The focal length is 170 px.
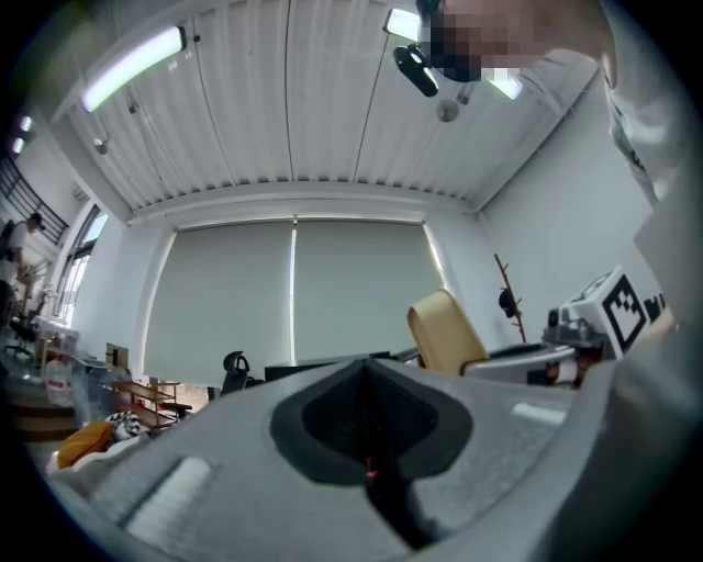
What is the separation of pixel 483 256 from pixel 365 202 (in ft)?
6.989

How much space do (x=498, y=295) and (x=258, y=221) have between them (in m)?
3.691

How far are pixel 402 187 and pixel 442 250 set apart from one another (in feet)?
3.768

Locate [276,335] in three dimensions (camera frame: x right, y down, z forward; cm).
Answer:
(-81.3, 57.1, 153.0)

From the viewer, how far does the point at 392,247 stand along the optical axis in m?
2.241

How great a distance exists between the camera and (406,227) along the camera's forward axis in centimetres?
245.9

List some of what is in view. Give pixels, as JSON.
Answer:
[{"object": "container", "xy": [444, 336]}]

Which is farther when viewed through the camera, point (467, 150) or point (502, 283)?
point (502, 283)

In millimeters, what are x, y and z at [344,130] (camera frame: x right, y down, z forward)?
(-128, -1579, 1387)

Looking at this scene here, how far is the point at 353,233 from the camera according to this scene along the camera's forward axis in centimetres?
220.6

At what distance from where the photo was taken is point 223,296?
5.042ft

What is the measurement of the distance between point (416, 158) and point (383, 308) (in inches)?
78.37

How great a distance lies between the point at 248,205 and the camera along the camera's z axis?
1860mm

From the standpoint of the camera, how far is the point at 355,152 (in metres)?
1.663

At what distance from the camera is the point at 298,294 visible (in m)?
1.730

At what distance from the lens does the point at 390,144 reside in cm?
160.0

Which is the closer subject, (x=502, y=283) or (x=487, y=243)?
(x=502, y=283)

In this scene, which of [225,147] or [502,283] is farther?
[502,283]
